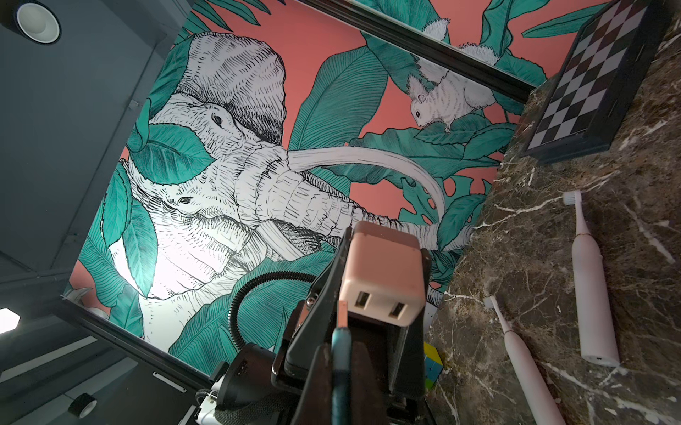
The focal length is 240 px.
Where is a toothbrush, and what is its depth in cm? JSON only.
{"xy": [594, 287], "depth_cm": 25.2}
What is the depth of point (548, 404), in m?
0.25
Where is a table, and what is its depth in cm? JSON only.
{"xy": [552, 239], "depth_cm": 34.8}
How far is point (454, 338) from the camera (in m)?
0.46
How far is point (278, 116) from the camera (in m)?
0.65
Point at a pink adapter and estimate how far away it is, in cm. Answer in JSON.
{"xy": [383, 272], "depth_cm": 12.1}
